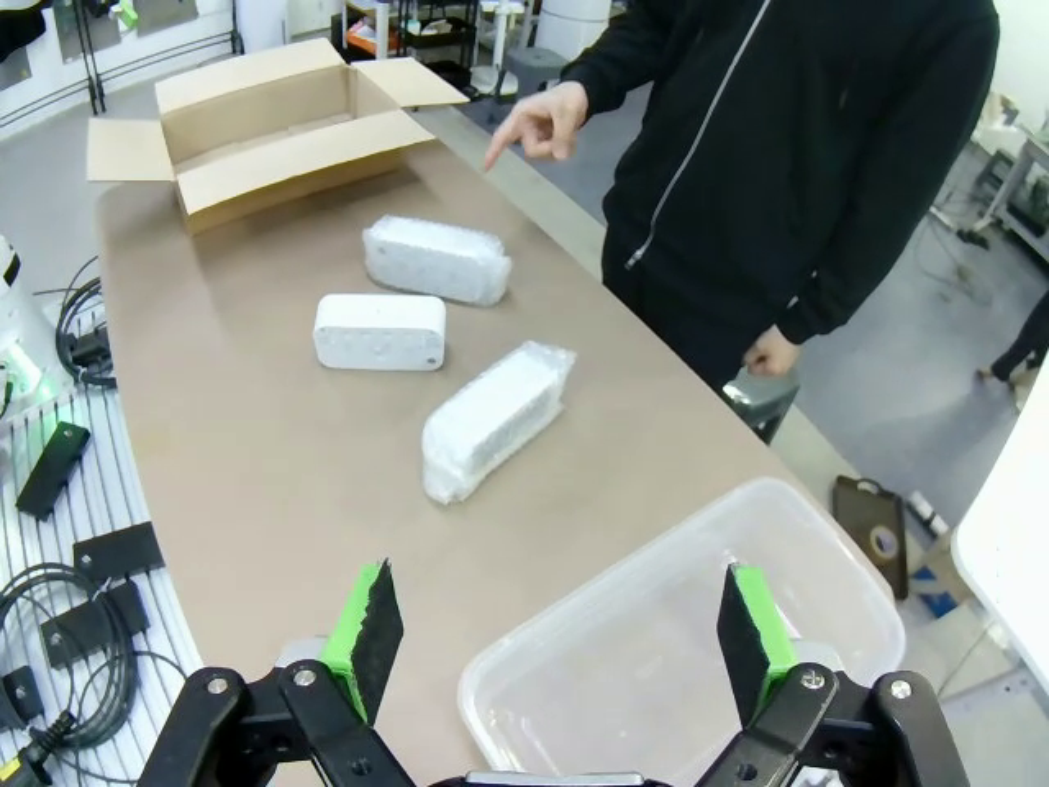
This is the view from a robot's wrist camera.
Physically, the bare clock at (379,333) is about 13.5 cm in length.
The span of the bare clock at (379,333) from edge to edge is 8.0 cm.
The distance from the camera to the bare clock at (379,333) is 58.2 cm.
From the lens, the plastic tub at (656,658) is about 47.6 cm away.
